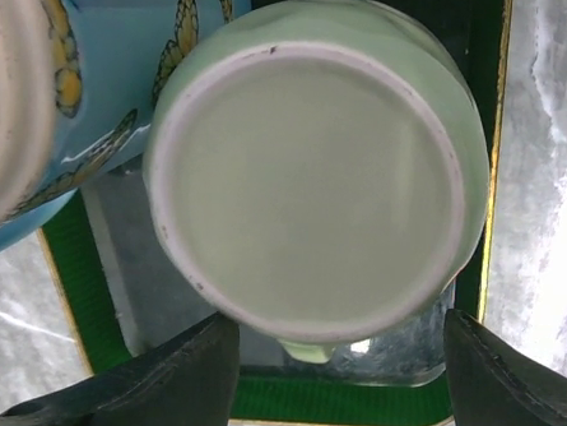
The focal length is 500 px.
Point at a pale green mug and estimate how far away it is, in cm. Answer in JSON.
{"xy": [312, 175], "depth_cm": 10.4}
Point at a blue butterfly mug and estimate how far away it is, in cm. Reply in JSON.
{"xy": [18, 73], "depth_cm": 8.0}
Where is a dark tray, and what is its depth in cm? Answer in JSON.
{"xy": [325, 398], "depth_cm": 24.5}
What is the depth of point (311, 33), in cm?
9.5
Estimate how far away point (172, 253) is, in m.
0.116
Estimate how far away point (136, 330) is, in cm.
24.9
